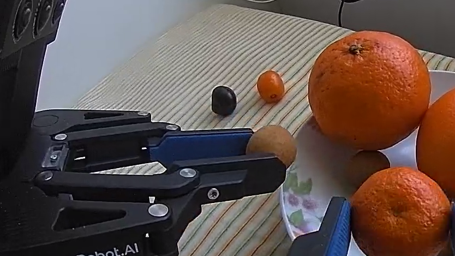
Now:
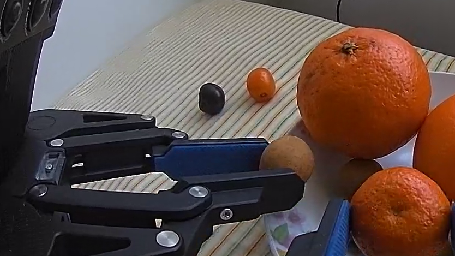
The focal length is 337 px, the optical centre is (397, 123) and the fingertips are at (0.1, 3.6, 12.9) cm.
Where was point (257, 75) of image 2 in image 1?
[267, 78]
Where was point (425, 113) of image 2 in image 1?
[426, 106]
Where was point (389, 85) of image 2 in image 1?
[393, 81]
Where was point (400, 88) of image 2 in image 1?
[402, 83]
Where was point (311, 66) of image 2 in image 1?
[321, 66]
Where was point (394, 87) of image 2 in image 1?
[398, 83]
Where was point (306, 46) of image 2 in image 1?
[312, 50]
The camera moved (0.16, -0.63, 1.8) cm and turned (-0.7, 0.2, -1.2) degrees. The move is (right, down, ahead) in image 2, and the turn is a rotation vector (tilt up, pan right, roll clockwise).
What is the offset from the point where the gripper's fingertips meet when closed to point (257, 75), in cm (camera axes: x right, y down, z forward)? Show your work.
In image 1: (267, 78)
Lens distortion: too large to triangulate
Depth by eye ≈ 25.3 cm
Right of the camera ≈ -11.3 cm
Down from the camera ≈ -3.9 cm
From the fingertips = (right, down, depth) − fingertips = (-11.3, -3.9, 25.3) − (0.1, 3.6, 12.9) = (-11.4, -7.5, 12.4) cm
If I closed now, would that point be between the fingertips? no
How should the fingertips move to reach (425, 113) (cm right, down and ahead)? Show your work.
In image 1: (426, 106)
Lens distortion: too large to triangulate
Depth by eye ≈ 17.4 cm
Right of the camera = (x − centre x) × depth / focal length = (425 − 397) × 17.4 / 337 = 1.4 cm
Down from the camera = (y − centre y) × depth / focal length = (113 − 123) × 17.4 / 337 = -0.5 cm
From the fingertips = (right, down, depth) − fingertips = (1.4, -0.5, 17.4) − (0.1, 3.6, 12.9) = (1.3, -4.1, 4.5) cm
If I closed now, would that point be between the fingertips? no
